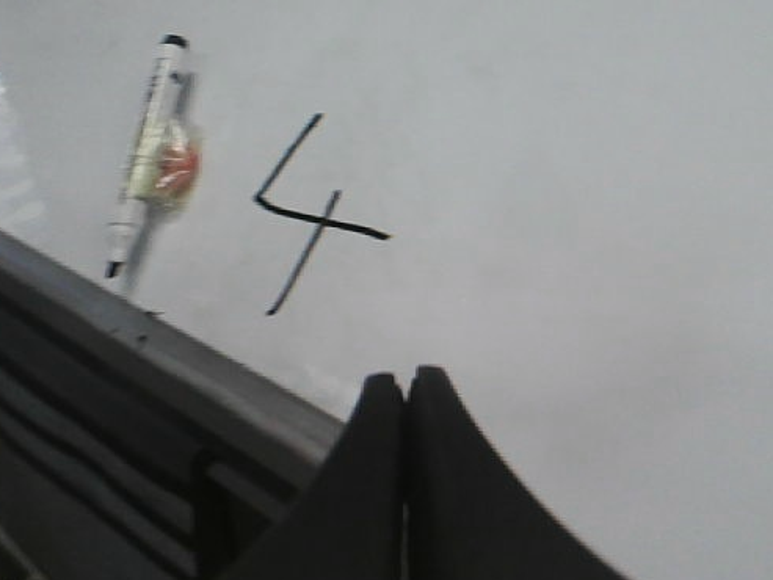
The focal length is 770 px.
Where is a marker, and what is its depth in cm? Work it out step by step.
Location: (168, 74)
Opposite edges: (112, 276), (179, 37)
Size in the image = sqrt((179 - 112)**2 + (276 - 37)**2) = 248 px
Physical size ~ 12.9 cm
Distance from the camera = focal length * physical size / size in the image = 770 * 12.9 / 248 = 40.1 cm
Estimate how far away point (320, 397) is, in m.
0.311
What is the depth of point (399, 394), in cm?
10.5
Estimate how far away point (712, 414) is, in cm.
23.9
